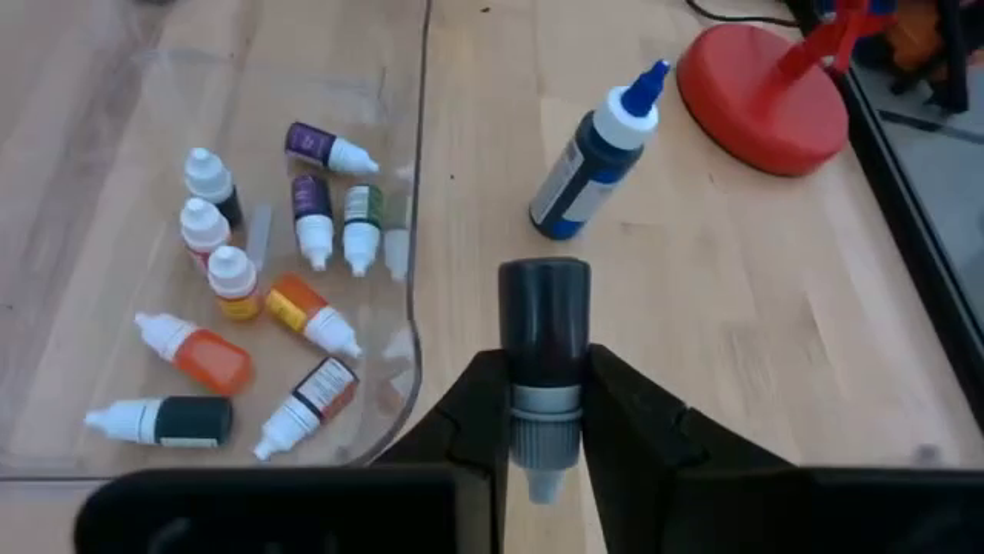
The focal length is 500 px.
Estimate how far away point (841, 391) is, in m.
0.32
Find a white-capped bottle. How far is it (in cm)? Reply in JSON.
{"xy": [363, 199], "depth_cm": 26.4}
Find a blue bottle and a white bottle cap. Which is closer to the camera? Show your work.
Blue bottle: at (603, 153), depth ≈ 24.2 cm
White bottle cap: at (206, 174), depth ≈ 20.6 cm
Compare the depths: 20.6 < 24.2
Closer to the camera: white bottle cap
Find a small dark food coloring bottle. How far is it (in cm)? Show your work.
Pixel: (186, 422)
Edges: (85, 421), (231, 421)
Size in the image = 231 - 85 = 146 px
Physical size ≈ 5.9 cm
Distance = focal length × physical size / size in the image = 500 × 5.9 / 146 = 20.2 cm
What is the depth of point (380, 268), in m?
0.27
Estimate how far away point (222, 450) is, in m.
0.21
